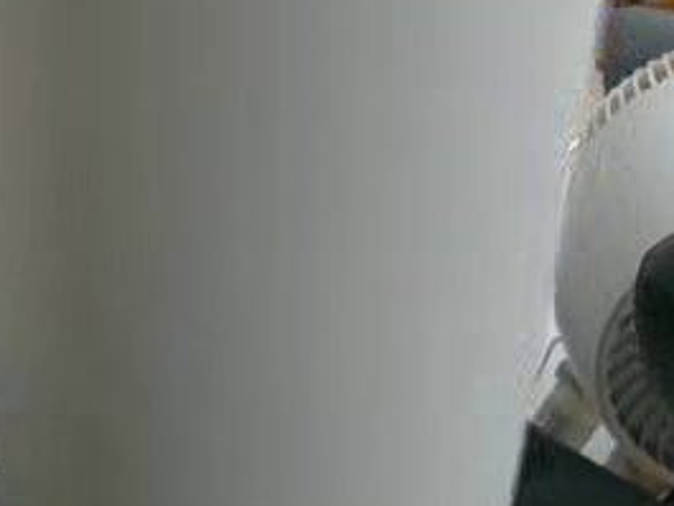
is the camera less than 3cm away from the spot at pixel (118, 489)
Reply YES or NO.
NO
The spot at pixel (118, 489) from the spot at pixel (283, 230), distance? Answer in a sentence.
The spot at pixel (283, 230) lies at a distance from the spot at pixel (118, 489) of about 2.1cm.
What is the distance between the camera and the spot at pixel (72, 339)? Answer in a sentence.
The distance between the lens and the spot at pixel (72, 339) is 5.9cm.
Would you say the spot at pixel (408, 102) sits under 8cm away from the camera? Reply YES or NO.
YES
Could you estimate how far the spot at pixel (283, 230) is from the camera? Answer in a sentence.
The spot at pixel (283, 230) lies at roughly 5.4cm from the camera.
